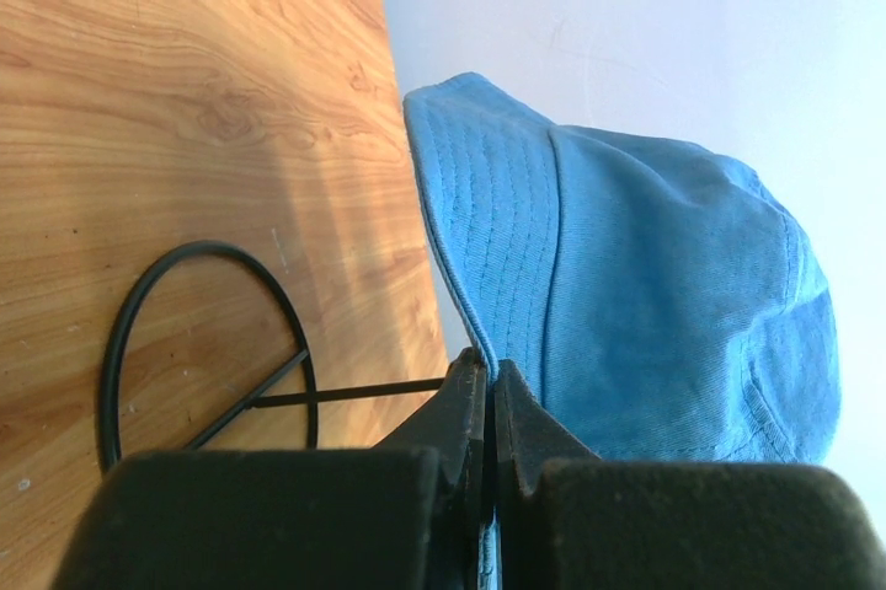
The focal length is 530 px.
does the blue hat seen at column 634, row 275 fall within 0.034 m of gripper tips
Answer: No
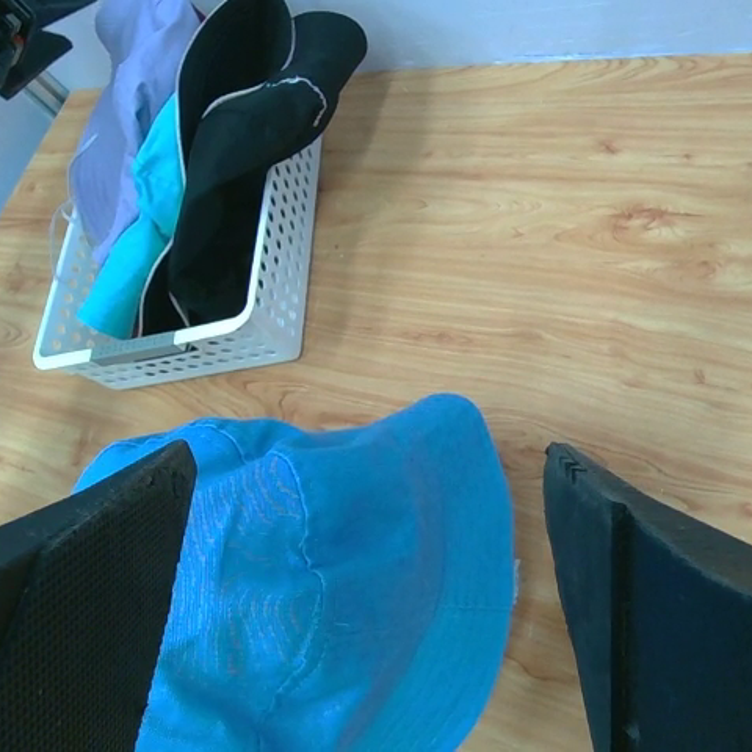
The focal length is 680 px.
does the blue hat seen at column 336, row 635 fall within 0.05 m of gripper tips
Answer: No
